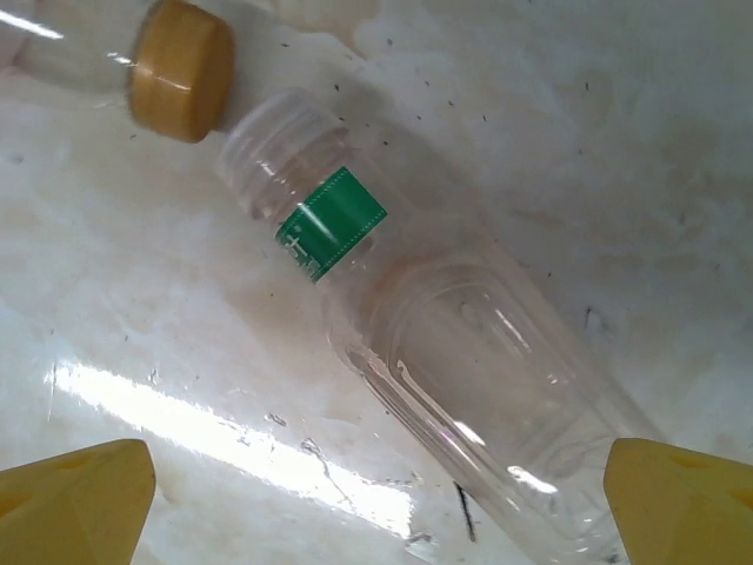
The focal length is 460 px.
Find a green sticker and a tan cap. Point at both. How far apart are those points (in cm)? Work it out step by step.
Green sticker: at (332, 223), depth ≈ 12.7 cm
Tan cap: at (180, 71), depth ≈ 13.2 cm
Difference across the image ≈ 6.3 cm
Depth difference = 13.2 - 12.7 = 0.5 cm
Total distance = √(difference across the image² + depth difference²) = √(6.3² + 0.5²) = 6.3 cm
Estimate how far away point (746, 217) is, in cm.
18.7
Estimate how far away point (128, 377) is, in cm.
17.4
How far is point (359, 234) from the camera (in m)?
0.128
